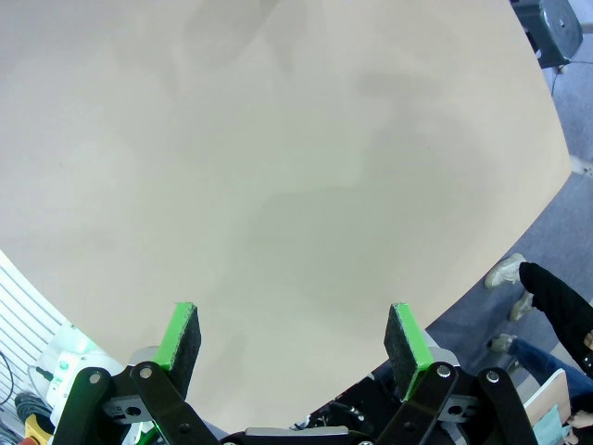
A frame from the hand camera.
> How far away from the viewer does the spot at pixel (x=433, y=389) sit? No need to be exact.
I'd say 8 centimetres.
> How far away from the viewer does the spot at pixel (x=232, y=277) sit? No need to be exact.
I'd say 30 centimetres.
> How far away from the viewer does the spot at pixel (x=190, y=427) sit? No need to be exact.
I'd say 7 centimetres.
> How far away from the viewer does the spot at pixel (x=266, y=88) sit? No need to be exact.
I'd say 25 centimetres.
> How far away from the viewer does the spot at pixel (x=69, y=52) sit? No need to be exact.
I'd say 21 centimetres.
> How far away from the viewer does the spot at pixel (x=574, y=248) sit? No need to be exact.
I'd say 162 centimetres.
